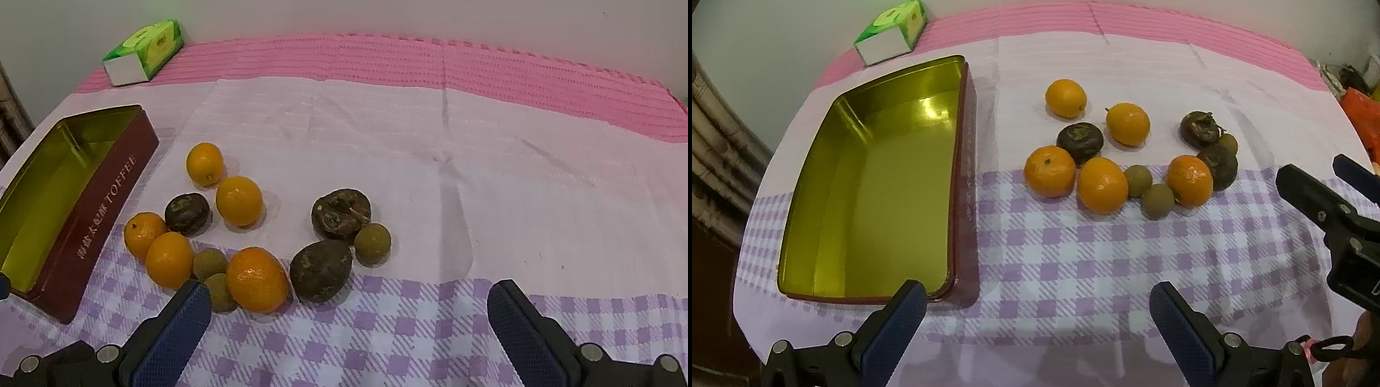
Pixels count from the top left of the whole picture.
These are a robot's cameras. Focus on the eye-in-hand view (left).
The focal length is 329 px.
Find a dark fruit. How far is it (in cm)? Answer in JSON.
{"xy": [321, 269], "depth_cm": 19.0}
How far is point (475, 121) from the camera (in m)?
0.323
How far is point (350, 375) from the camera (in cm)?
17.1
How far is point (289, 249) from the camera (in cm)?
23.2
